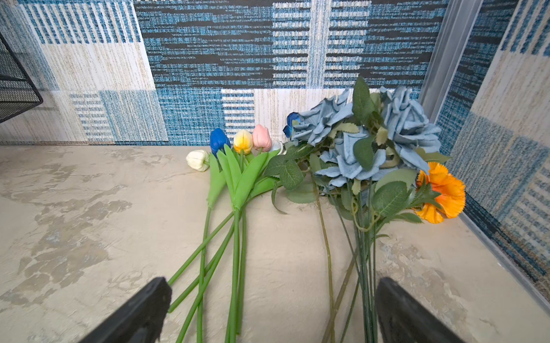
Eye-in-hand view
**Is the spot at pixel (113, 261) set back farther from the camera than the spot at pixel (29, 191)? Write 1 for yes and 0 for no.**
0

**Is the spot at pixel (466, 326) set back farther from the camera than the spot at pixel (84, 108)? Write 1 for yes and 0 for no.**
0

**Is the spot at pixel (119, 38) set back farther from the camera than the spot at pixel (238, 292)? Write 1 for yes and 0 for no.**
1

**What's the camera's distance to the spot at pixel (406, 90)?**
23.6 centimeters

**How far would I have to move to get from the spot at pixel (406, 90) to the spot at pixel (238, 292) in a straight line?**
26.6 centimeters

